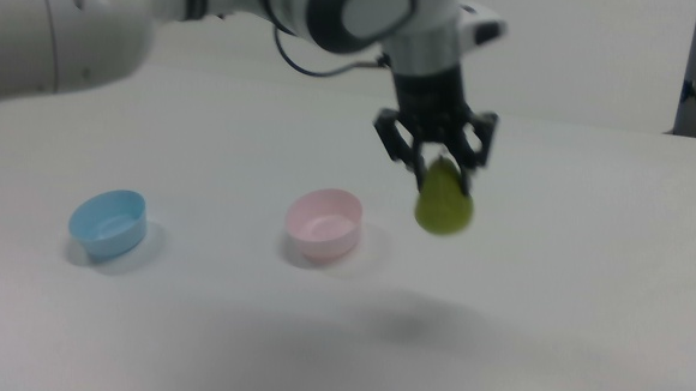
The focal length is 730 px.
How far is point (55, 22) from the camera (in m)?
0.505
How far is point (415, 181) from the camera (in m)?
0.862
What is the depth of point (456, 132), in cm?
79.3
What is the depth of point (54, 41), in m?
0.518
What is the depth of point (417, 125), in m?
0.796
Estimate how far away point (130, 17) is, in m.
0.536
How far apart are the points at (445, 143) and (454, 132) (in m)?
0.015
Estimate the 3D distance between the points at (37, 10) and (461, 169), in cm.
48.9
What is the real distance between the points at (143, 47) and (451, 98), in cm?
33.4
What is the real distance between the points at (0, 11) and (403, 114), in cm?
43.9
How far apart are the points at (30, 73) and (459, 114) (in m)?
0.436
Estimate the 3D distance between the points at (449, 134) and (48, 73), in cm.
42.5
